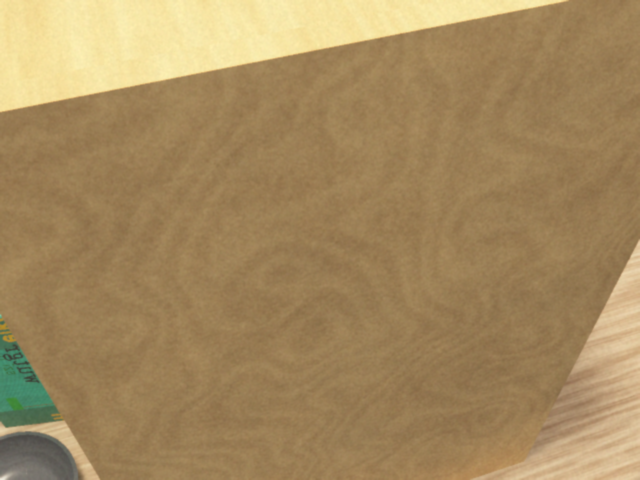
Q1. What's the z-distance of the spot at pixel 514,454 from the camera?
[A] 56 cm [B] 37 cm
A1. A

Q2. Could you estimate how far the spot at pixel 339,45 is from the camera?
[A] 31 cm [B] 44 cm [C] 22 cm
A2. C

Q3. Let me know whether the spot at pixel 355,444 is farther from the camera than 20 cm.
[A] No [B] Yes
A3. B

Q4. Which object, the spot at pixel 176,421 or the spot at pixel 490,456, has more distance to the camera?
[A] the spot at pixel 176,421 [B] the spot at pixel 490,456
A4. B

Q5. Distance, the spot at pixel 514,454 to the spot at pixel 355,444?
[A] 4 cm [B] 8 cm [C] 17 cm [D] 2 cm
A5. C

Q6. Give the depth of the spot at pixel 498,446 relative to the camera.
[A] 53 cm [B] 28 cm [C] 15 cm
A6. A

